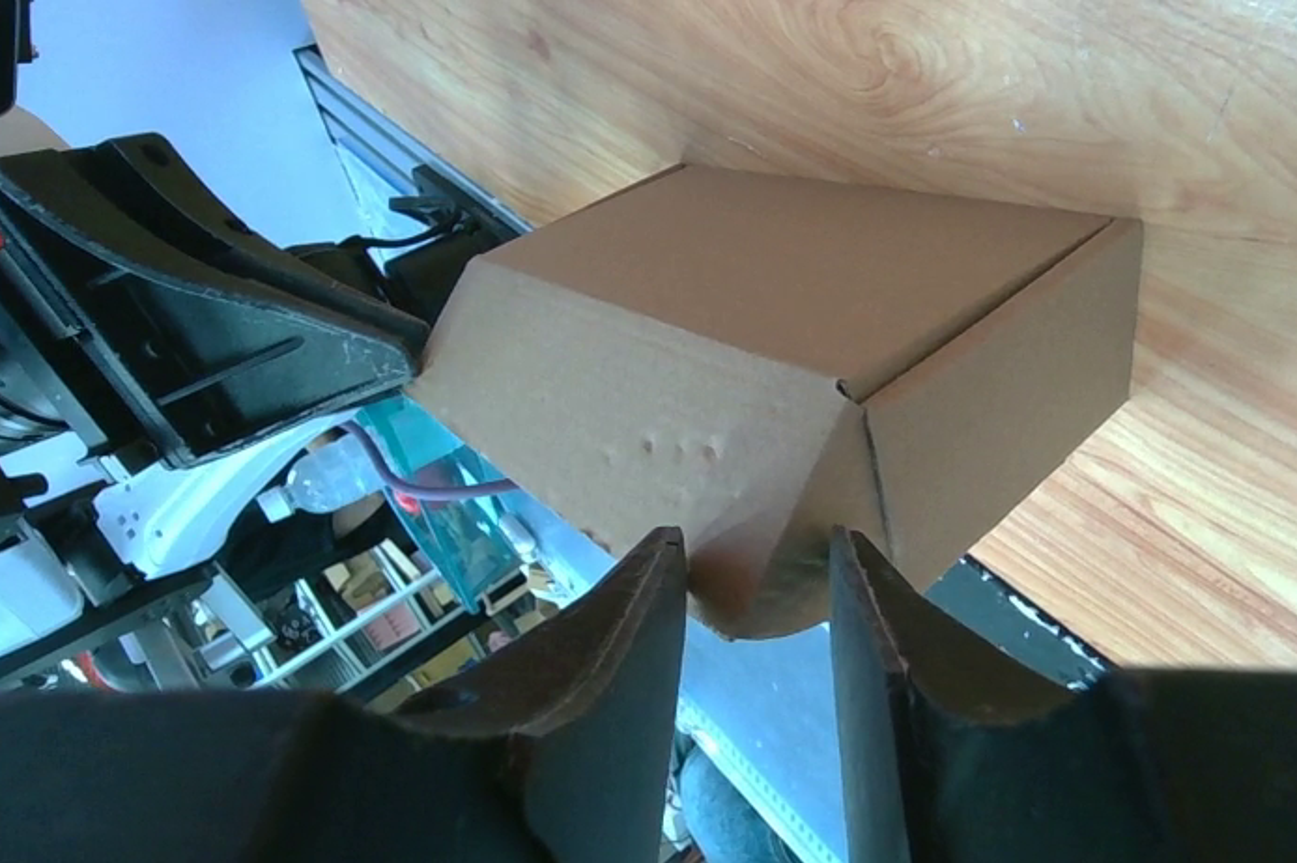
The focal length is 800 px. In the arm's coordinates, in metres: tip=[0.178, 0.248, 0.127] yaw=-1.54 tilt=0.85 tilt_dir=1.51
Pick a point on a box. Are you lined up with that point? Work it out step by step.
Box: at (761, 359)
Going straight down, the gripper lands at: (724, 540)
Offset right in the picture ≈ -0.016 m (measured parallel to the ground, though from here the point appears right of the landing spot)
Offset up in the picture ≈ 0.021 m
Picture right, in the arm's axes = (cos(yaw), sin(yaw)) = (cos(-1.54), sin(-1.54)) = (0.031, -1.000)
Picture up, in the arm's axes = (-sin(yaw), cos(yaw)) = (1.000, 0.031)
Move = offset right × picture right + offset up × picture up = -0.016 × (0.031, -1.000) + 0.021 × (1.000, 0.031) = (0.021, 0.017) m
Goal = tip + move = (0.178, 0.248) + (0.021, 0.017) = (0.199, 0.265) m
Length of the move = √(0.021² + 0.017²) = 0.027 m
Lined up (within 0.02 m)? 0.027 ≥ 0.02, so no
